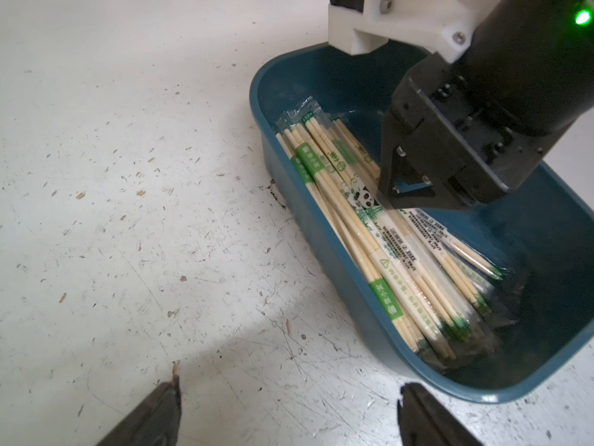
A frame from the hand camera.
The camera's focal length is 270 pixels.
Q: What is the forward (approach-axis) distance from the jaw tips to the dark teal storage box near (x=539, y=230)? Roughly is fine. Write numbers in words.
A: twelve centimetres
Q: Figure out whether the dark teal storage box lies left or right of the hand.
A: right
